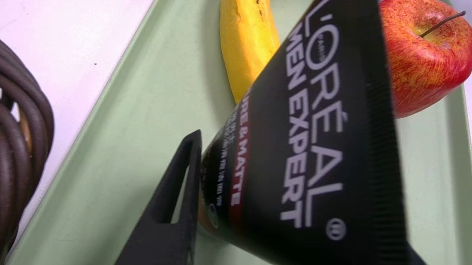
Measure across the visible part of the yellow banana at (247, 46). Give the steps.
Actual size ≈ 4.0 cm
Opposite edges: (222, 53), (279, 39)
Size in the image = √((279 − 222)² + (53 − 39)²) = 59 px
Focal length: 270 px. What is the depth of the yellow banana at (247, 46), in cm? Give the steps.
Depth = focal length × actual size ÷ size in the image = 270 × 4.0 ÷ 59 = 18.3 cm
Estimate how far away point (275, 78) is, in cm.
7.0
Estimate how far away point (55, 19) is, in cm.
19.0
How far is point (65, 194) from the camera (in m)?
0.146
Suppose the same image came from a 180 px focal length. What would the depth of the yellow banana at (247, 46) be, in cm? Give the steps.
Depth = focal length × actual size ÷ size in the image = 180 × 4.0 ÷ 59 = 12.2 cm
